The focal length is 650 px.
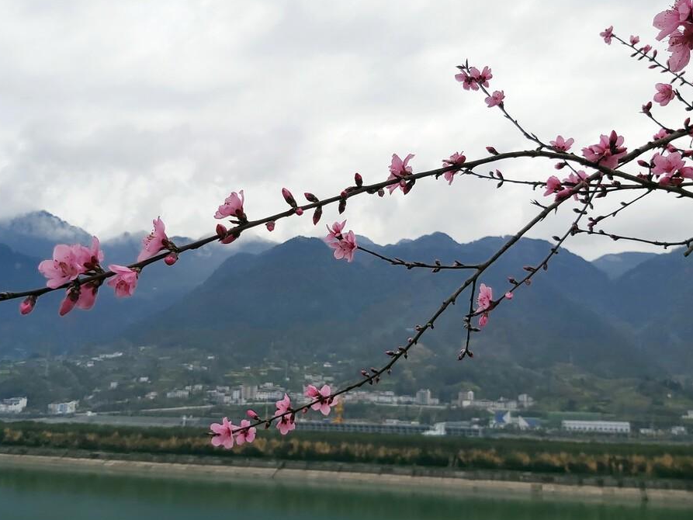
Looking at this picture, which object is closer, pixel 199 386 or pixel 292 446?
pixel 292 446

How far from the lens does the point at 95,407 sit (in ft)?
237

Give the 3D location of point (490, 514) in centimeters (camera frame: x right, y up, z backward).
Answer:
(407, -724, -1855)

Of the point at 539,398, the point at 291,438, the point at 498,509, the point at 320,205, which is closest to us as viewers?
the point at 320,205

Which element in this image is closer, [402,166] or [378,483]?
[402,166]

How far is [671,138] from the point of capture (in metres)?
1.63

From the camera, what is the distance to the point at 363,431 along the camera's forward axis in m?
40.6

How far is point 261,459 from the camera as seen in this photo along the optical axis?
2606 centimetres

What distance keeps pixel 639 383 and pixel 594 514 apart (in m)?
63.7

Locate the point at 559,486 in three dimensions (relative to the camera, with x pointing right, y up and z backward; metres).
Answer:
(7.52, -7.99, -23.14)

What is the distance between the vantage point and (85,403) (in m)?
74.5

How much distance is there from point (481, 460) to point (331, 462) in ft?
19.3

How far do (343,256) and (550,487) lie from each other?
2389cm

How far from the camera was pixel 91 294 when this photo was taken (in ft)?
3.27

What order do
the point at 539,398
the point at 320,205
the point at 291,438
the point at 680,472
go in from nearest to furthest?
the point at 320,205 → the point at 680,472 → the point at 291,438 → the point at 539,398

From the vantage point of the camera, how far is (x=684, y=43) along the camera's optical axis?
1118mm

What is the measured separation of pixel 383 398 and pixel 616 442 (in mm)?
34750

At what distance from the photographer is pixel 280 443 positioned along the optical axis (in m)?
28.2

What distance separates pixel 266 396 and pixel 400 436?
41.6 meters

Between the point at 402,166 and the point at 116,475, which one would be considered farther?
the point at 116,475

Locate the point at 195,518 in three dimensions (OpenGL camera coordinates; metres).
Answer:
(-3.95, -6.79, -16.93)

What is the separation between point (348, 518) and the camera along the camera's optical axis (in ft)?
56.8

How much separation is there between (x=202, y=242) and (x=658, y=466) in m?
27.2
